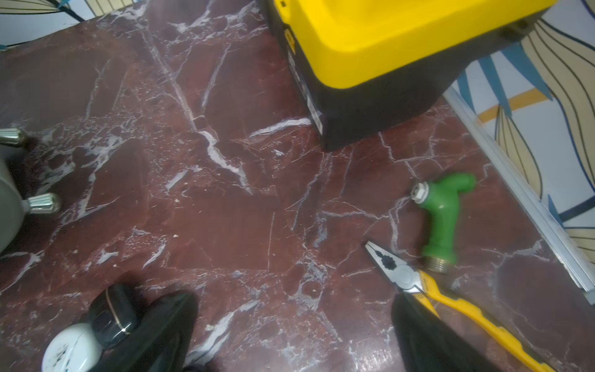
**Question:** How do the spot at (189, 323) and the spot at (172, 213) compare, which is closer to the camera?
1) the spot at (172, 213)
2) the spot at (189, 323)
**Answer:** 2) the spot at (189, 323)

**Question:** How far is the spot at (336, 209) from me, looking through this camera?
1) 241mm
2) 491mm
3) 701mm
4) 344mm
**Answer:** 1) 241mm

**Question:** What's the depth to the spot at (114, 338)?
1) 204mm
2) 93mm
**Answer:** 1) 204mm

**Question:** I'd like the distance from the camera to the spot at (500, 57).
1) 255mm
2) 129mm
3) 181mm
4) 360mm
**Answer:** 1) 255mm

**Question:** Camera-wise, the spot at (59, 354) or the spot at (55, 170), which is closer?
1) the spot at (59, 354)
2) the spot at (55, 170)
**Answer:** 1) the spot at (59, 354)

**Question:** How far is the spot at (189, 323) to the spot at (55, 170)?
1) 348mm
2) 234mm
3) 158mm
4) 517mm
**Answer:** 1) 348mm

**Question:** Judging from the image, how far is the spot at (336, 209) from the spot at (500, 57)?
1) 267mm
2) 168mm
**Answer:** 1) 267mm

